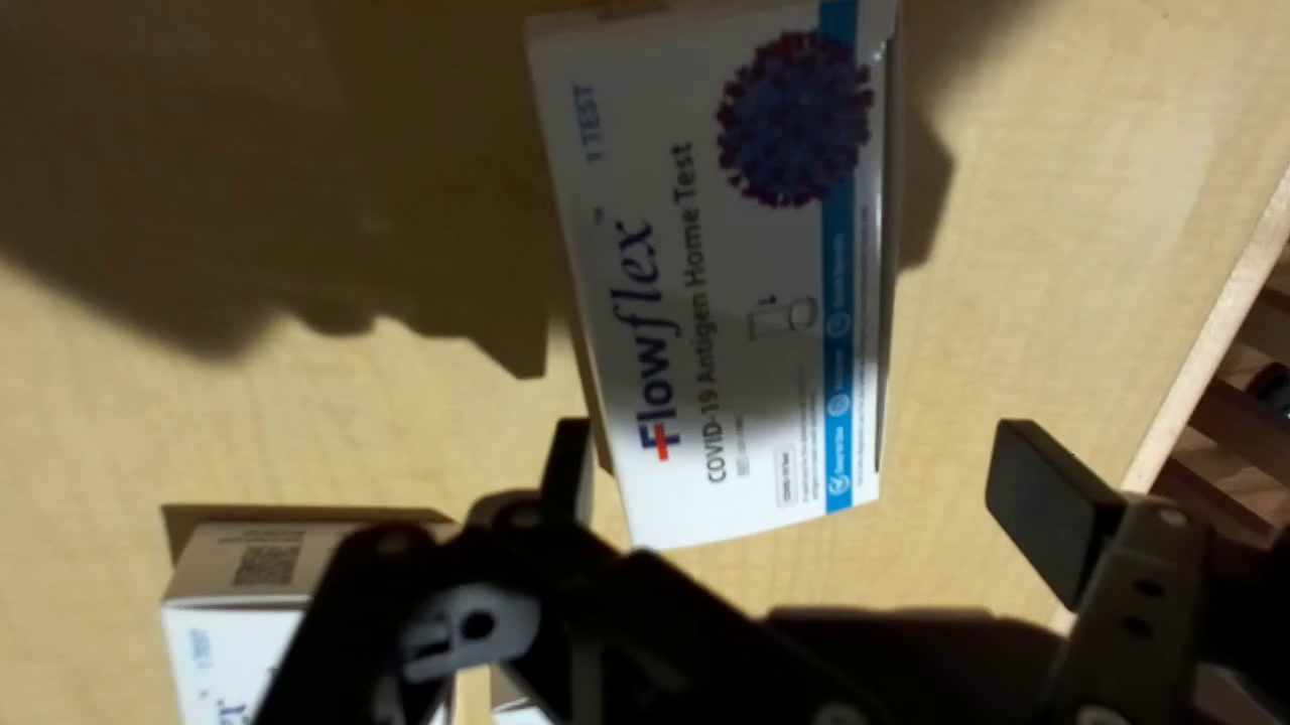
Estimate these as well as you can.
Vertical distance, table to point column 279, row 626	0.031m
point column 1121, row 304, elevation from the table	0.000m
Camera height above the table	0.163m
